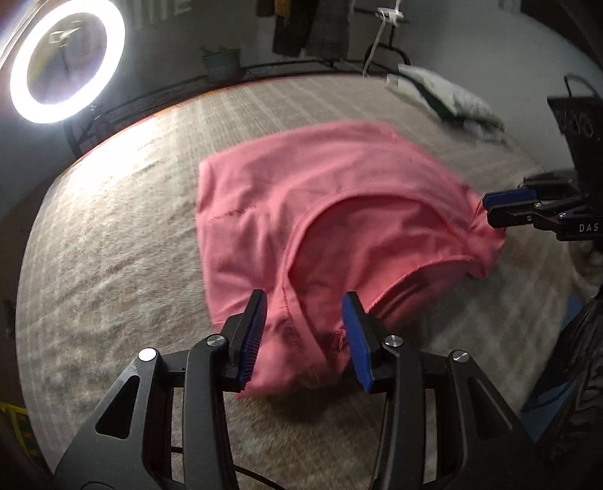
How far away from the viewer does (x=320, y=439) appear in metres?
0.100

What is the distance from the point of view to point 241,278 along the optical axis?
146 millimetres

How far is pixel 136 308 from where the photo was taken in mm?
142

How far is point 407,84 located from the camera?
379mm

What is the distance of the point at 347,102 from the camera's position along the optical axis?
34.0 cm

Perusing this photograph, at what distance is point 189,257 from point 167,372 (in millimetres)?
120

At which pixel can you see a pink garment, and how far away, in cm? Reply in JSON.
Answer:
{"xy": [302, 189], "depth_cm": 17.6}

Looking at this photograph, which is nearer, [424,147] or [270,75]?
[424,147]

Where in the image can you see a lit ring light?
(113, 38)

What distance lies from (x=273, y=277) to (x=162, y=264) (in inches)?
3.84

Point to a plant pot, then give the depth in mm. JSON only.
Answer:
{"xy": [222, 62], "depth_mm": 591}

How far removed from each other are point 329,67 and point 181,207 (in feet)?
3.287

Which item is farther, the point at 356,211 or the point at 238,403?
the point at 356,211

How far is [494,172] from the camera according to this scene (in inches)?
10.44

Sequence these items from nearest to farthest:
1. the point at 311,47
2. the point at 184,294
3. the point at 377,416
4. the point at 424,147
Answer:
the point at 377,416, the point at 184,294, the point at 424,147, the point at 311,47

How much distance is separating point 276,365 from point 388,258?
0.320 feet

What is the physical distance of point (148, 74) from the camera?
0.724 m

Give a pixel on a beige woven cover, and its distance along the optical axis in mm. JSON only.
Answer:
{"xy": [132, 245], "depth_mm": 174}

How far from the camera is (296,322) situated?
0.124m

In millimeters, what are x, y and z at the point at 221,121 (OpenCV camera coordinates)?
(-116, -173, 292)

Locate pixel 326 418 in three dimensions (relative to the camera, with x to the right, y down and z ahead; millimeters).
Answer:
(15, 106, 109)

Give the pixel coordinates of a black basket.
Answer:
(580, 128)
